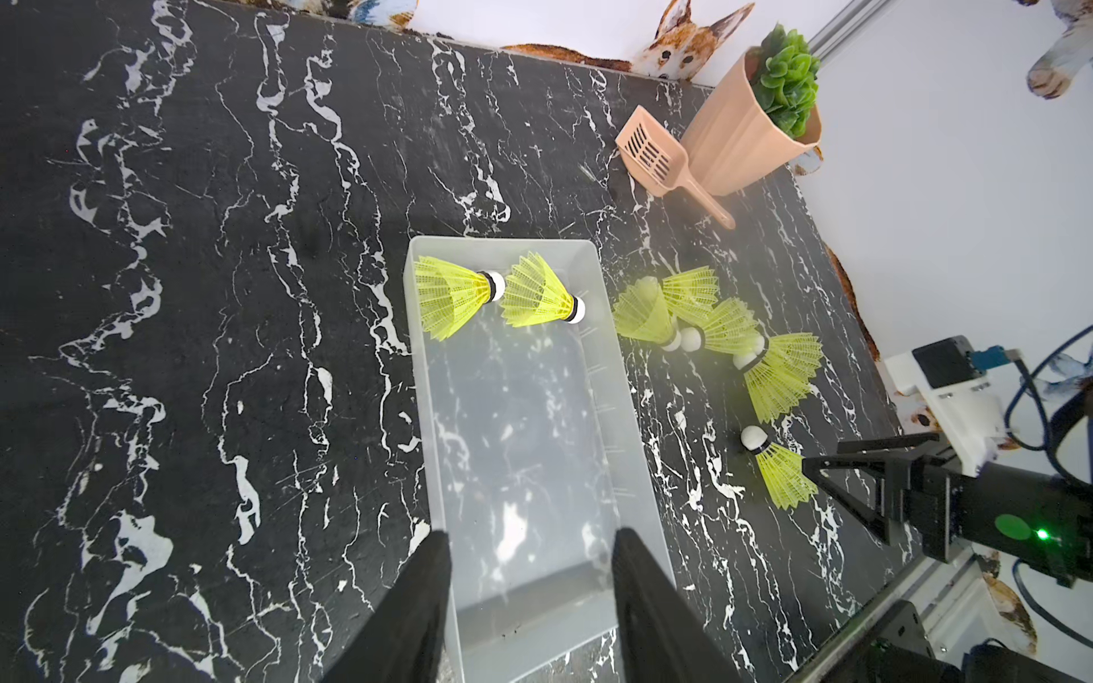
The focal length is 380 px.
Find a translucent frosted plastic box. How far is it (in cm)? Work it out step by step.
Pixel: (537, 473)
Opposite edges: (425, 463), (640, 438)
Apparent size = √((640 − 425)² + (463 − 438)²) = 216 px
Real size ≈ 17.7 cm
Distance from the camera = focal length × real size ÷ apparent size = 380 × 17.7 ÷ 216 = 31.1 cm
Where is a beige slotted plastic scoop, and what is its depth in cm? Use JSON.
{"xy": [654, 155], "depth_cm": 52.4}
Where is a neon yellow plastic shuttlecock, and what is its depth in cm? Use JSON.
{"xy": [791, 487], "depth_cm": 40.1}
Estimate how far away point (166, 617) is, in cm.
22.3
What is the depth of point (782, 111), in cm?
42.9
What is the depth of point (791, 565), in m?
0.422
